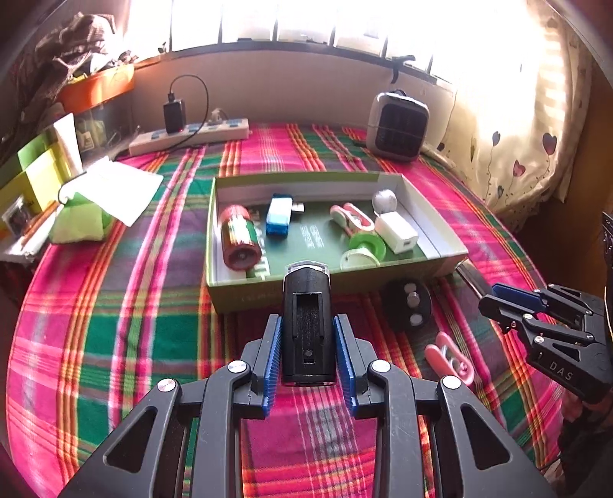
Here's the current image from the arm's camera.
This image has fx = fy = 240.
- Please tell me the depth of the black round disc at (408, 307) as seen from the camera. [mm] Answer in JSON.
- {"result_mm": 171}
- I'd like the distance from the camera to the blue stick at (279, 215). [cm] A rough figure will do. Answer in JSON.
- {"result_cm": 23}
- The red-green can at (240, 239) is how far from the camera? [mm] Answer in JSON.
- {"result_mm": 175}
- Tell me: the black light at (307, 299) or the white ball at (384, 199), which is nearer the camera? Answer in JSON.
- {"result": "black light"}
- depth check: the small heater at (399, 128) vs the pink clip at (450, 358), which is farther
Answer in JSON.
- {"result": "small heater"}
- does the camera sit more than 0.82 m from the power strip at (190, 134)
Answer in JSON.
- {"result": false}
